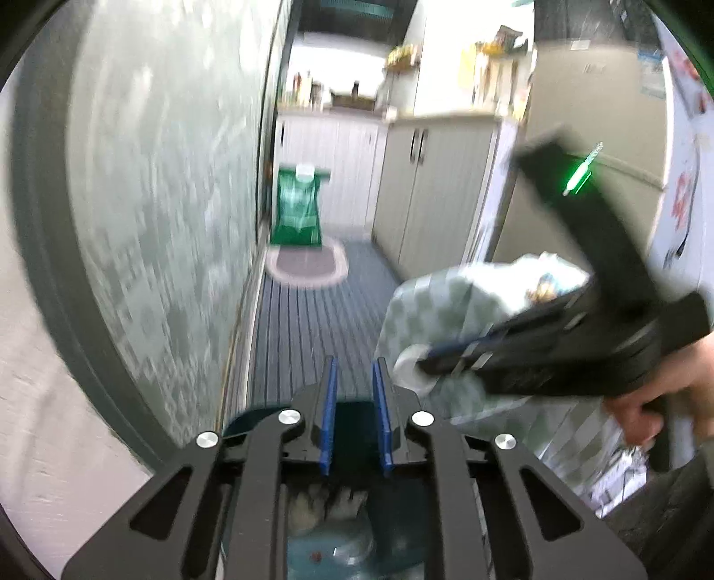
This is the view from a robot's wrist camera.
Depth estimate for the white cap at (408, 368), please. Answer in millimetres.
I'd estimate 183 millimetres.
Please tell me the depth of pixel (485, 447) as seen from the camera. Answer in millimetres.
I'd say 72 millimetres.
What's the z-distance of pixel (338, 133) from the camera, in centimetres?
About 125.0 centimetres from the camera.
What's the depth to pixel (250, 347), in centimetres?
I'd estimate 69.0 centimetres.
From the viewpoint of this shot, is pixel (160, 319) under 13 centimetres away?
no
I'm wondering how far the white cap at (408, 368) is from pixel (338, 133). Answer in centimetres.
They're about 139.9 centimetres apart.
